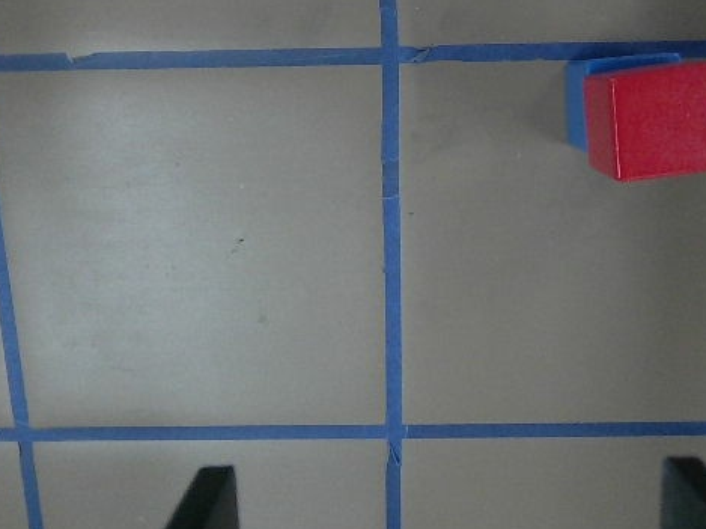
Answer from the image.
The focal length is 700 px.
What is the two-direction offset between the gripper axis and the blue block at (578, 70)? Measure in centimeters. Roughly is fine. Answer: Move 9cm to the right and 12cm up.
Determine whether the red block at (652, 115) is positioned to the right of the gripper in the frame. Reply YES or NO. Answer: YES
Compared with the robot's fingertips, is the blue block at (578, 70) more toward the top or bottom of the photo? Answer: The blue block at (578, 70) is nearer the top of the photo than the robot's fingertips.
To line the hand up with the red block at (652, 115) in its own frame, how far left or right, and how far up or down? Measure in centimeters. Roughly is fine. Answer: Move the gripper 11cm to the right and 9cm up.
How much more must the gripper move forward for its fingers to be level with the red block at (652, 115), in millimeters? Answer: Close to 168mm.
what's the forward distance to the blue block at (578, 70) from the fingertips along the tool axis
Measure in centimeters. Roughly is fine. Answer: 23cm in the pointing direction.
